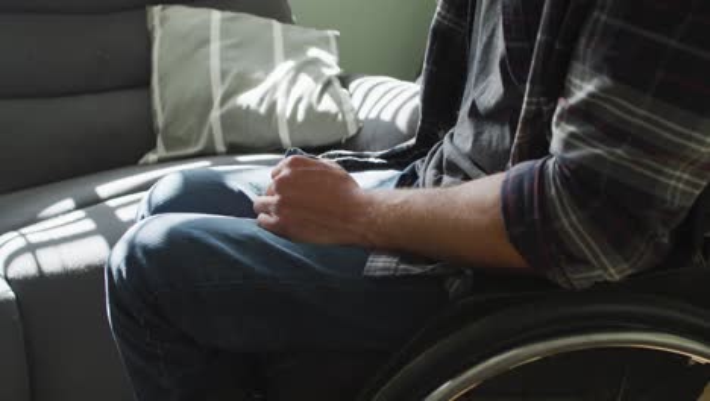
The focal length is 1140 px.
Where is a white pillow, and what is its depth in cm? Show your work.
Location: (243, 84)
Opposite edges: (152, 72), (349, 99)
Size in the image = √((349 - 152)² + (99 - 72)²) = 199 px
Actual size ≈ 41.0 cm
Depth = focal length · actual size / size in the image = 1140 · 41.0 / 199 = 234.9 cm
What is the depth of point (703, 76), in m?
1.13
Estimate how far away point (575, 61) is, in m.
1.20
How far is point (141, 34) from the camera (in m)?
2.44
